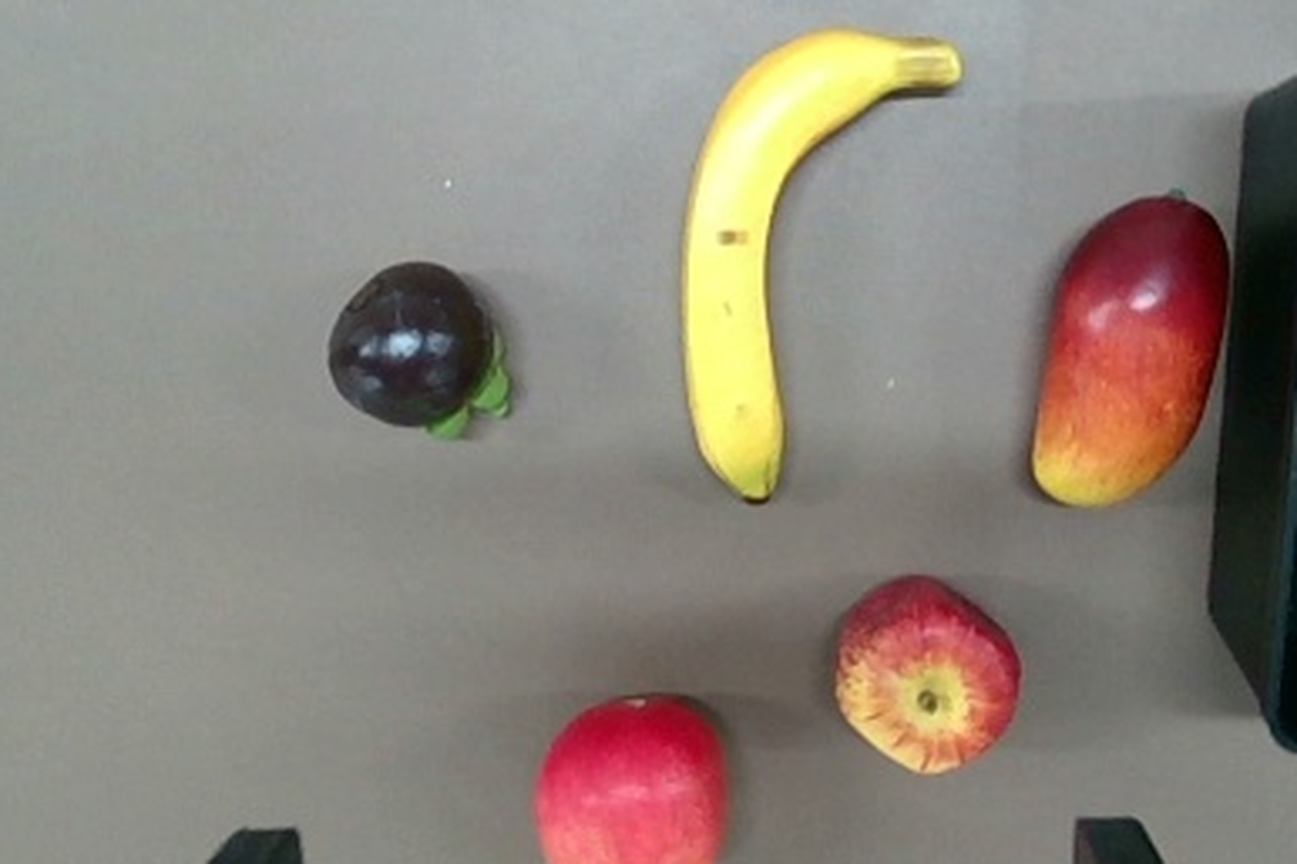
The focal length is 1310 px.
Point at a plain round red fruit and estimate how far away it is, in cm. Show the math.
Pixel: (630, 781)
Edge pixels: (535, 808), (727, 808)
Apparent span = 727 − 535 = 192 px
True span ≈ 7.3 cm
Depth = focal length × true span ÷ apparent span = 1310 × 7.3 ÷ 192 = 49.8 cm
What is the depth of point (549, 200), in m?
0.519
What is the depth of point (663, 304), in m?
0.524
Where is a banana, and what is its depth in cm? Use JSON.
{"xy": [818, 79], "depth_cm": 47.9}
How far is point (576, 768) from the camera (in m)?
0.494
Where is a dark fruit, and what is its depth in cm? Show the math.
Pixel: (414, 344)
Edge pixels: (330, 349), (502, 349)
Apparent span = 502 − 330 = 172 px
True span ≈ 6.2 cm
Depth = focal length × true span ÷ apparent span = 1310 × 6.2 ÷ 172 = 47.2 cm
